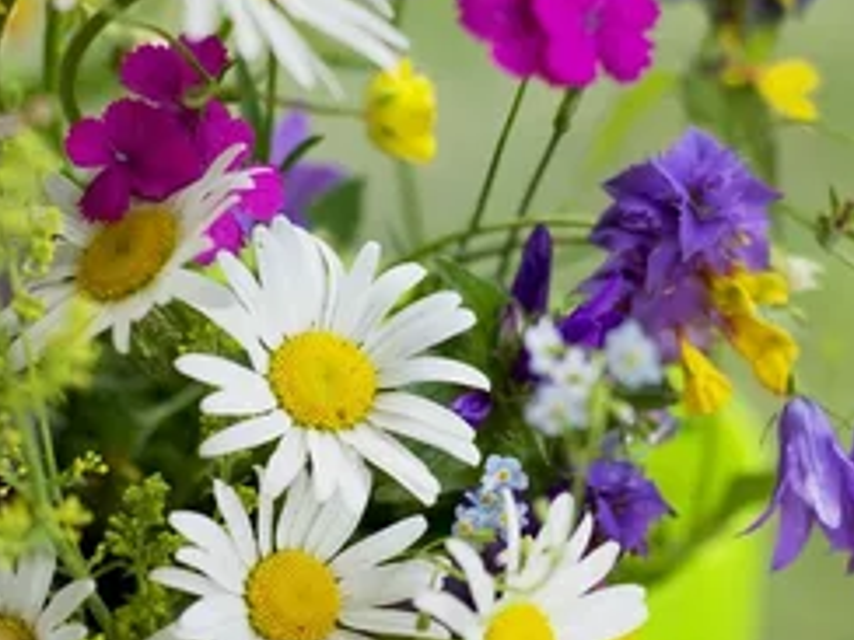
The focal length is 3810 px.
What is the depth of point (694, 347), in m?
0.591
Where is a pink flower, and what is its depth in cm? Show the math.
Position in the image: (169, 138)
Edge pixels: (120, 82), (267, 218)
Size in the image = sqrt((267 - 120)**2 + (218 - 82)**2) = 200 px
Real size ~ 3.0 cm
Depth = focal length * real size / size in the image = 3810 * 3.0 / 200 = 57.1 cm
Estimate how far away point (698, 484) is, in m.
0.701
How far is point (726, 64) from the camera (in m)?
0.685
